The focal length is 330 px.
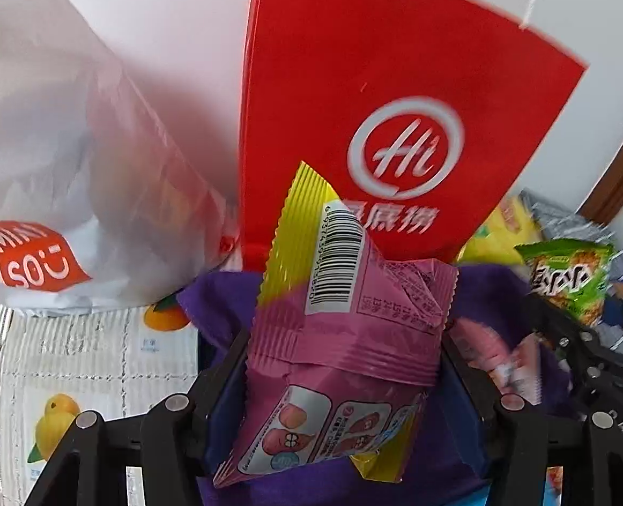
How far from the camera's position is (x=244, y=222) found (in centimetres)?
24.9

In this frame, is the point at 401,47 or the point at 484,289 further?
the point at 484,289

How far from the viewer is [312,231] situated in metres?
0.101

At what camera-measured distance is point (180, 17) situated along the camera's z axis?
8.30 inches

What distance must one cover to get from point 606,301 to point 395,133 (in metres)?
0.179

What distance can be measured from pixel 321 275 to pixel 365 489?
7.83 inches

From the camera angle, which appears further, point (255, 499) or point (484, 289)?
point (484, 289)

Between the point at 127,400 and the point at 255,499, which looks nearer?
the point at 255,499

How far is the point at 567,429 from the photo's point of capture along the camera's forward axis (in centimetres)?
5.6

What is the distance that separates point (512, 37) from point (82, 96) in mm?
243

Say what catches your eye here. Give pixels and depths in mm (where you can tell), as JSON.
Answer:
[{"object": "fruit-print sheet", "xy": [82, 364], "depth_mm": 221}, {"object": "purple cloth", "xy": [328, 498], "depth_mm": 189}, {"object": "white plastic bag", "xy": [28, 181]}]

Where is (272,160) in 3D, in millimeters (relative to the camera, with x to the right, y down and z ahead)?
(-26, -60, 207)

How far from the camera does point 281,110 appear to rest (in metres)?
0.179

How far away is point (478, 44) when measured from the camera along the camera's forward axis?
0.148 meters

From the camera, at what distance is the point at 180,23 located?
0.706 ft

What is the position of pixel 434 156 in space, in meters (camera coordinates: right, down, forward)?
(0.087, -0.069, 0.217)

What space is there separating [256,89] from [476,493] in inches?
11.62

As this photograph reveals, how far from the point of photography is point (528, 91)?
0.557 feet
